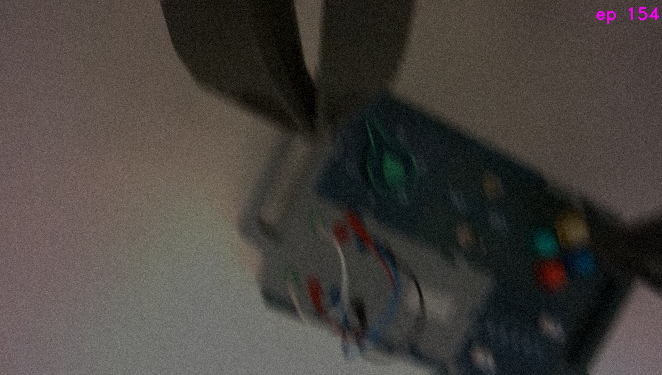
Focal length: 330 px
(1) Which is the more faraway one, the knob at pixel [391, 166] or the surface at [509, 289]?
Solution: surface at [509, 289]
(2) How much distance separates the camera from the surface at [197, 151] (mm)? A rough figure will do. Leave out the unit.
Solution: 356
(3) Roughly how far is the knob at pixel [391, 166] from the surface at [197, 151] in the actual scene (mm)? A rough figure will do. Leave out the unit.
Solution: 211
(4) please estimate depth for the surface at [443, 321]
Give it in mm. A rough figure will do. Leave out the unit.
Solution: 324
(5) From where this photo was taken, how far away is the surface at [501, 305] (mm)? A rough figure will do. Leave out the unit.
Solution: 328
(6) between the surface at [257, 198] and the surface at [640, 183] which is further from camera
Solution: surface at [640, 183]
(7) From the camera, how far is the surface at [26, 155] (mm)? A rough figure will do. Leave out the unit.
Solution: 337
